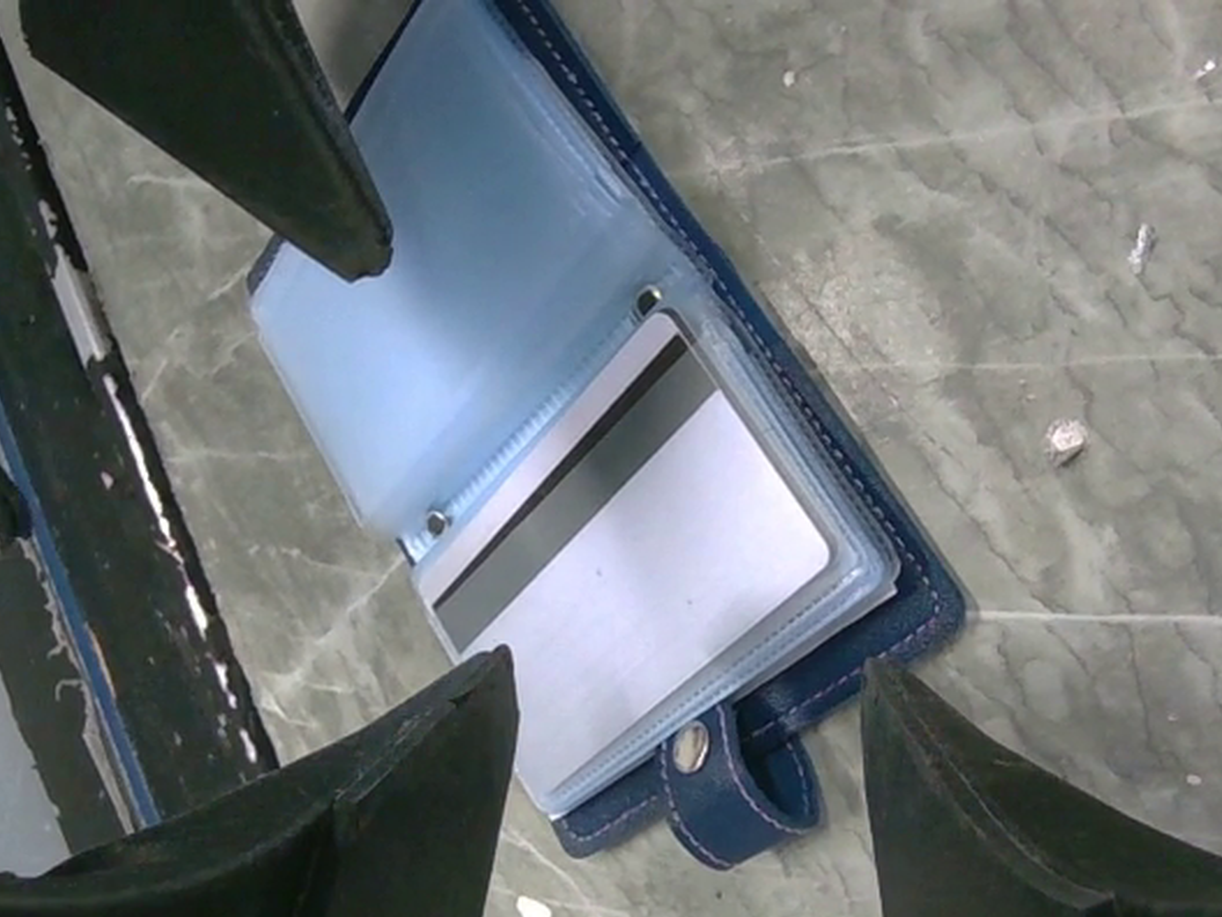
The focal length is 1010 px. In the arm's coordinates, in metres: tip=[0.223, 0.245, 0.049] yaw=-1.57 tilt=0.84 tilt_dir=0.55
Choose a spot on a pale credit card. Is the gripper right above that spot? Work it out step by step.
Pale credit card: pixel (639, 545)
Going straight down, the gripper lands at: (764, 637)
Gap right in the image ~ -0.027 m
Gap up in the image ~ 0.013 m
Image right, in the arm's axes = (cos(yaw), sin(yaw)) = (cos(-1.57), sin(-1.57)) = (0.001, -1.000)
Image up, in the arm's axes = (-sin(yaw), cos(yaw)) = (1.000, 0.001)
Move = gap right * image right + gap up * image up = -0.027 * (0.001, -1.000) + 0.013 * (1.000, 0.001) = (0.013, 0.027) m
Goal = tip + move = (0.223, 0.245) + (0.013, 0.027) = (0.236, 0.272) m
Distance to move = sqrt(0.013**2 + 0.027**2) = 0.030 m
Lined up (within 0.02 m)? 0.030 >= 0.02, so no
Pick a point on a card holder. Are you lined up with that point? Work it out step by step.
Card holder: pixel (440, 357)
Going straight down, the gripper lands at: (764, 637)
Gap right in the image ~ -0.074 m
Gap up in the image ~ 0.047 m
Image right, in the arm's axes = (cos(yaw), sin(yaw)) = (cos(-1.57), sin(-1.57)) = (0.001, -1.000)
Image up, in the arm's axes = (-sin(yaw), cos(yaw)) = (1.000, 0.001)
Move = gap right * image right + gap up * image up = -0.074 * (0.001, -1.000) + 0.047 * (1.000, 0.001) = (0.047, 0.074) m
Goal = tip + move = (0.223, 0.245) + (0.047, 0.074) = (0.270, 0.319) m
Distance to move = sqrt(0.047**2 + 0.074**2) = 0.088 m
Lined up (within 0.02 m)? 0.088 >= 0.02, so no
